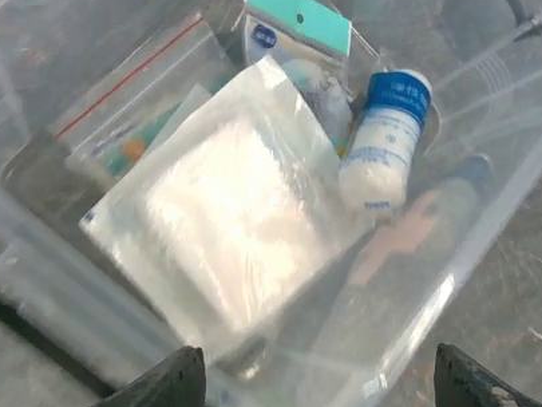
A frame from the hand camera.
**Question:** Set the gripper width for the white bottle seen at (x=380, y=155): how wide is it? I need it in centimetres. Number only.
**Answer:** 2.9

